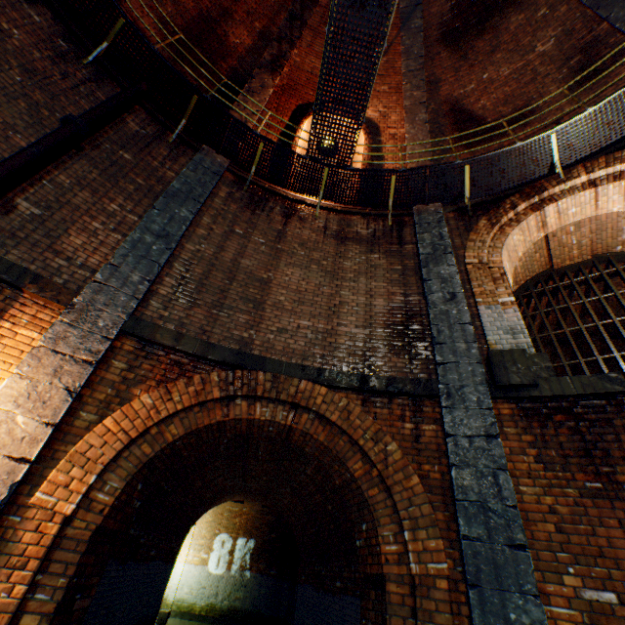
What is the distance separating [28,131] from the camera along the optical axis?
4.89 meters

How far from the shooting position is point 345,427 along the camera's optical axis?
4.48 m

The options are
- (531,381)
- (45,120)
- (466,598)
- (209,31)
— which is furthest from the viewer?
(209,31)

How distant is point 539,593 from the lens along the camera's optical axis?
325 centimetres

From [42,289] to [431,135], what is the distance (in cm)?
1020

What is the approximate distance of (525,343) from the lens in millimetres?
5066

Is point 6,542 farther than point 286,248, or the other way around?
point 286,248

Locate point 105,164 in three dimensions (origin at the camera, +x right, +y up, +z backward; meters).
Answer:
(-3.76, 2.69, -5.69)

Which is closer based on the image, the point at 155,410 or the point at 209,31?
the point at 155,410

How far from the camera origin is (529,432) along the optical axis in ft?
13.9

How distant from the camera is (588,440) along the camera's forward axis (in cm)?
394

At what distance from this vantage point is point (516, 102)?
336 inches

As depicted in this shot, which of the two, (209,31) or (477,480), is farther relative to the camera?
(209,31)

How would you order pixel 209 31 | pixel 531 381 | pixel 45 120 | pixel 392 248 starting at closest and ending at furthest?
pixel 531 381 → pixel 45 120 → pixel 392 248 → pixel 209 31

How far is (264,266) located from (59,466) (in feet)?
14.4

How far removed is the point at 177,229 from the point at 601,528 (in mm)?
7237

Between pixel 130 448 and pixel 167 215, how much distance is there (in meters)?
4.02

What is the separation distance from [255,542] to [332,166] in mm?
17318

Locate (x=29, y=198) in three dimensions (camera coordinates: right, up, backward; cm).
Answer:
(-413, 166, -457)

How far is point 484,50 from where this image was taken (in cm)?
920

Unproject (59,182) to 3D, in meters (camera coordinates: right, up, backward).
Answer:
(-4.03, 2.07, -4.96)

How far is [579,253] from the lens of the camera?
807cm

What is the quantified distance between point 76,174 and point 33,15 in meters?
3.06
